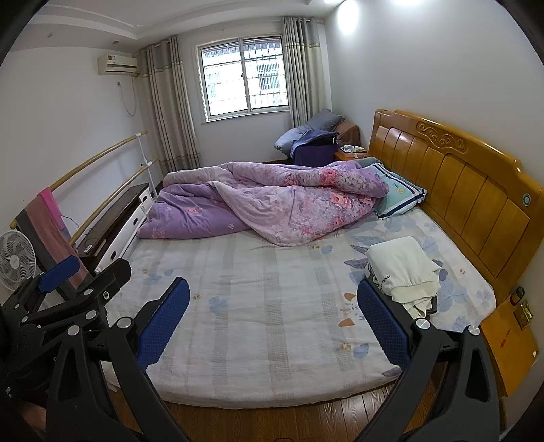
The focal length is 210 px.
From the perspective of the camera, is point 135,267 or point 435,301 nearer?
point 435,301

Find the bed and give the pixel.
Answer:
(258, 306)

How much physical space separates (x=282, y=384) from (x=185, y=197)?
141.0 cm

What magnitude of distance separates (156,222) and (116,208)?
51.59 inches

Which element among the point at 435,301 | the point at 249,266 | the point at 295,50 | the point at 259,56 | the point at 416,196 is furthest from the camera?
the point at 259,56

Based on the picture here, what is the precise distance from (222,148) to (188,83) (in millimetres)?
1327

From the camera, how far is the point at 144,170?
2481 mm

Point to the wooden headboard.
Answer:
[452,190]

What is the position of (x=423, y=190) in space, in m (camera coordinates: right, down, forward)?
(1.038, -0.215, 1.143)

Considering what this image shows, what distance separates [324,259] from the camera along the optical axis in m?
1.00

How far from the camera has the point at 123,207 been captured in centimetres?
200.3

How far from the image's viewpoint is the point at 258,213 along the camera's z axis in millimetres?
1214

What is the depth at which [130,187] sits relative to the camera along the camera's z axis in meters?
2.52

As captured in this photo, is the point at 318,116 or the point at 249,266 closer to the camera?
the point at 249,266

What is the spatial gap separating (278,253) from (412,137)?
1317 millimetres

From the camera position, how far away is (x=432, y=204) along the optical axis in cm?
107.3

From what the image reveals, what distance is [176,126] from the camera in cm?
301.0

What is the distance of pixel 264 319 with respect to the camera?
763mm

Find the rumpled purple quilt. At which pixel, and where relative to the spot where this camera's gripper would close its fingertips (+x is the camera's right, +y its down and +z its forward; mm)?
[272, 201], offset (6, -160, 1117)

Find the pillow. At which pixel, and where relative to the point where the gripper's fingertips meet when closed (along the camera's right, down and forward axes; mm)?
(398, 197), offset (849, -198, 1083)

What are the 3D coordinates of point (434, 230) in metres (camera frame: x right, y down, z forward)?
(1.005, 0.053, 1.000)
